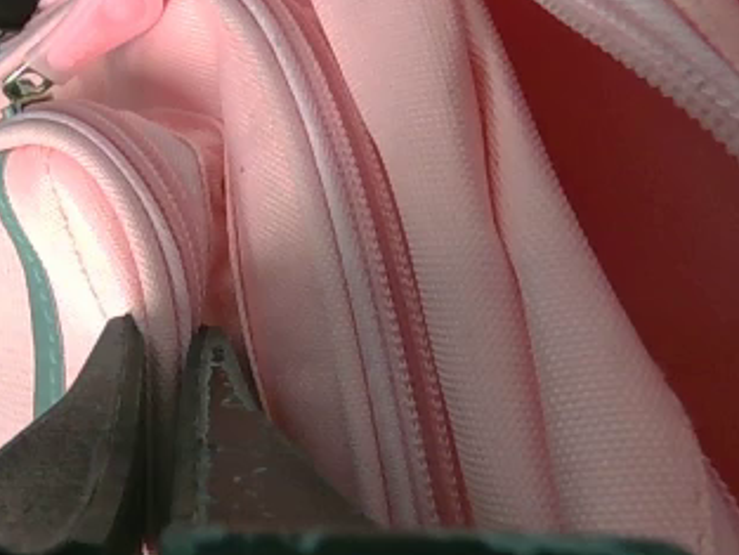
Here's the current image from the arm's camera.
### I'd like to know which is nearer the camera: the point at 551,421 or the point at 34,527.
The point at 34,527

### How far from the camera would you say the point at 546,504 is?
12.9 cm

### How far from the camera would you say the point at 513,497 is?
12.9 cm

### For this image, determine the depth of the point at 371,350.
13.3 cm

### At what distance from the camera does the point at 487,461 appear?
13.1 cm

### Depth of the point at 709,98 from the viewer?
12.6 cm

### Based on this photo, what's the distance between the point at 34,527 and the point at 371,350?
7.0 cm

